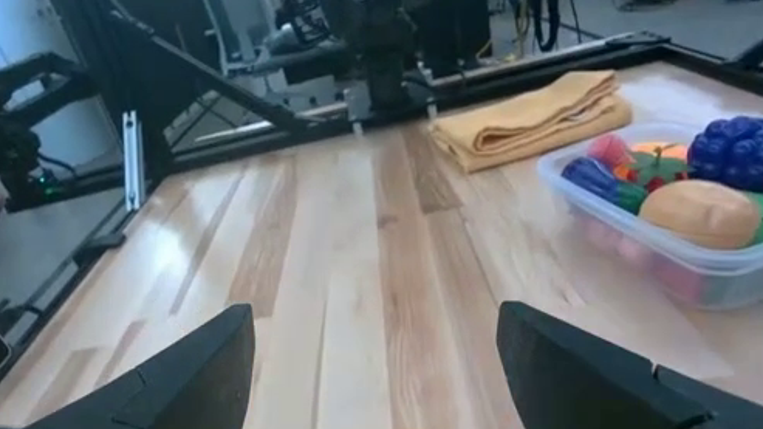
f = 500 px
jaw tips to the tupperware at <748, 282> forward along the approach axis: 0.151 metres
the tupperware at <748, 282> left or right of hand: right
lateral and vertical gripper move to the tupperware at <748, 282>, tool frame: 0.220 metres right, then 0.064 metres down
